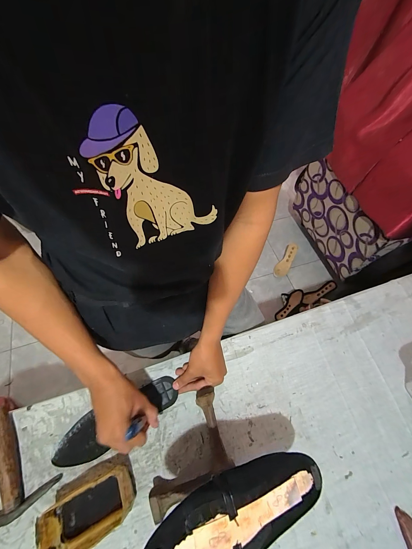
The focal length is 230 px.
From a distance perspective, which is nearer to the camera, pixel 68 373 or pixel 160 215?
pixel 160 215

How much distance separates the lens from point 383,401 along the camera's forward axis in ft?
1.583

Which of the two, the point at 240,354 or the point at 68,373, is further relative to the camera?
the point at 68,373

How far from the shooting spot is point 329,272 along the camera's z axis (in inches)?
57.49

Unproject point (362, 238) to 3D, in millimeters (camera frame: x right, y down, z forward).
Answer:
(714, -162, 1043)

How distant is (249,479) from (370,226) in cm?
106.2

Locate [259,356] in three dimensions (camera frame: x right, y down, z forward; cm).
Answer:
(12.2, 18.7, 51.7)

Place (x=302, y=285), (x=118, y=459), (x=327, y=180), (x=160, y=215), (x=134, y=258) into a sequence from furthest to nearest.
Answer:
1. (x=302, y=285)
2. (x=327, y=180)
3. (x=118, y=459)
4. (x=134, y=258)
5. (x=160, y=215)

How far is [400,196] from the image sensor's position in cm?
86.1

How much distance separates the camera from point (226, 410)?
47.2 centimetres

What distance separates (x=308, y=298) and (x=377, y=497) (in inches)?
42.45

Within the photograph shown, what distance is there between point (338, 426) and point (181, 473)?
1.050ft

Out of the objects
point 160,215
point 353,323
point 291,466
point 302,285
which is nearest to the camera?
point 160,215

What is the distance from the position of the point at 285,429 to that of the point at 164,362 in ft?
0.925

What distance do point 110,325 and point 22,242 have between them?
0.576ft

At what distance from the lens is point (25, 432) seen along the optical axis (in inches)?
17.45

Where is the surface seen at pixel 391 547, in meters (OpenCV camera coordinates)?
(0.311, 0.458, 0.374)

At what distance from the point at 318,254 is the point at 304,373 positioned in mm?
1170

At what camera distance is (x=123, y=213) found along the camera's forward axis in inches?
9.09

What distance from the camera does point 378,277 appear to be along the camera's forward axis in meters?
1.078

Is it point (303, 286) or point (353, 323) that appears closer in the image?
point (353, 323)

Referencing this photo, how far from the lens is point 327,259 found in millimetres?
1338

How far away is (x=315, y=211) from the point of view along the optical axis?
4.270 feet
